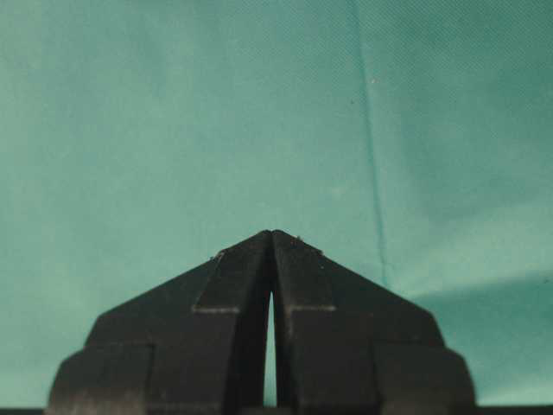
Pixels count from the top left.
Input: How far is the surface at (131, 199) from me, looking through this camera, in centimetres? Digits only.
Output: 29.6
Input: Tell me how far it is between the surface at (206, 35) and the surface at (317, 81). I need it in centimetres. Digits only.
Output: 5.9
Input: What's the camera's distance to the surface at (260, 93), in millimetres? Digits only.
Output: 282
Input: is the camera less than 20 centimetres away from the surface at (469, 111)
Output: no
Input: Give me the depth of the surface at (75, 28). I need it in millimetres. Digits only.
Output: 266
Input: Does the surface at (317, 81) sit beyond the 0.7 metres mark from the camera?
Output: no
